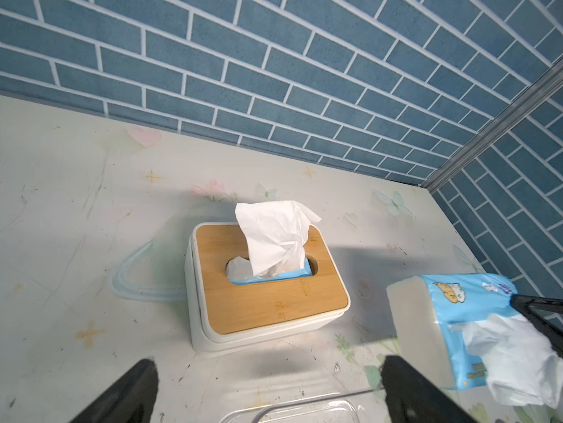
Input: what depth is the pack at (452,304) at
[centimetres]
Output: About 25.5 centimetres.
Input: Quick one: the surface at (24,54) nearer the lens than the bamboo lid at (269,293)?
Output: No.
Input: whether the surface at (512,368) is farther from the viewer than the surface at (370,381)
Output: No.
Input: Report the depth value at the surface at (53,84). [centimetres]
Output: About 37.0 centimetres.
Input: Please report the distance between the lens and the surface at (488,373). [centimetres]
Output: About 22.9 centimetres.
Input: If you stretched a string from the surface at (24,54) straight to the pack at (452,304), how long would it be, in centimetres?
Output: About 63.5 centimetres.
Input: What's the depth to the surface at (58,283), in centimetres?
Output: About 22.9 centimetres.
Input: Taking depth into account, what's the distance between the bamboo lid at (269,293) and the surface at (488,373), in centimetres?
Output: About 22.2 centimetres.
